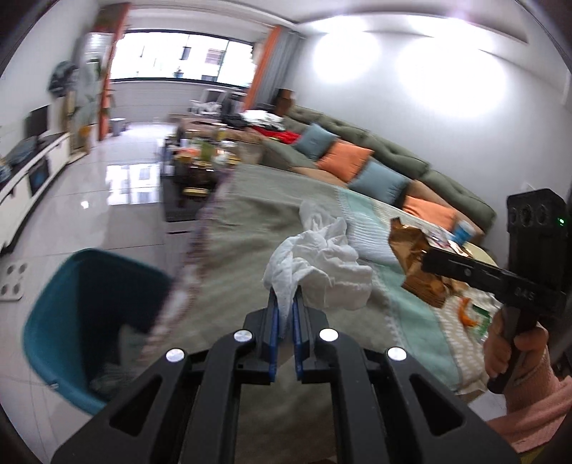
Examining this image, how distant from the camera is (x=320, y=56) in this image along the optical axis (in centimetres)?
243.4

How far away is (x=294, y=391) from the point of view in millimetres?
118

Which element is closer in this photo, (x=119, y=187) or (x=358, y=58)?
(x=119, y=187)

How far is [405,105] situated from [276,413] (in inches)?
94.75

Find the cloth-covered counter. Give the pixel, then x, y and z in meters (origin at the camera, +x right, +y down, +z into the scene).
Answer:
(250,200), at (-0.050, -0.052, 0.292)

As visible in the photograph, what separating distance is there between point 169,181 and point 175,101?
3560mm

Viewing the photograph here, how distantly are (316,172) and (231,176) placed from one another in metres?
1.493

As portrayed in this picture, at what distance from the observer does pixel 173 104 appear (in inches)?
125.68

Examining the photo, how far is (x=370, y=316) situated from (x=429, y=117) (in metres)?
2.127

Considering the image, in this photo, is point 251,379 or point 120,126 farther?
point 120,126

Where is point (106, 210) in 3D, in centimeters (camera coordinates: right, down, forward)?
(-127.9, -19.9, 115.4)

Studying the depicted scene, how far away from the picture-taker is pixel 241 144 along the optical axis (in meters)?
1.057

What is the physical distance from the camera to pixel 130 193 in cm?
138.8

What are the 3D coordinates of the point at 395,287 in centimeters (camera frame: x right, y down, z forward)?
(13.6, 6.1, 24.8)

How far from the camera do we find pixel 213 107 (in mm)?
3179

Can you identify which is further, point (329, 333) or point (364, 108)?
point (364, 108)

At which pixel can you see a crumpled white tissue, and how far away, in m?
[318, 264], 0.127 m

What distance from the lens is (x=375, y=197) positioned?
1.558 meters

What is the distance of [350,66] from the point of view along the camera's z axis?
6.812 ft
